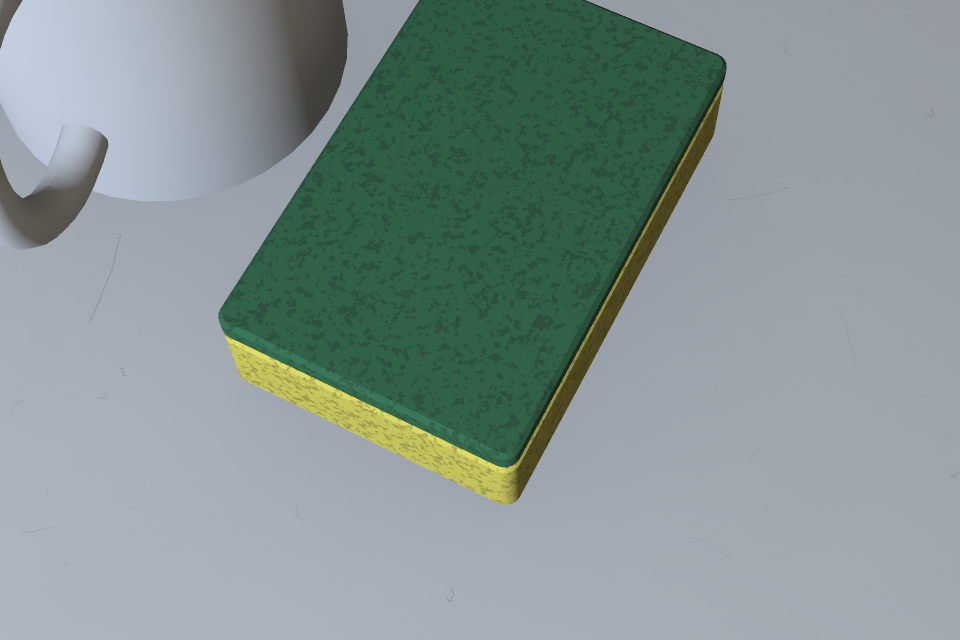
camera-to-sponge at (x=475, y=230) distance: 33.5 cm
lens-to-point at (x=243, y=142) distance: 36.1 cm
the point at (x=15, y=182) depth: 37.5 cm
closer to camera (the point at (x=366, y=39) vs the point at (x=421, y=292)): the point at (x=421, y=292)
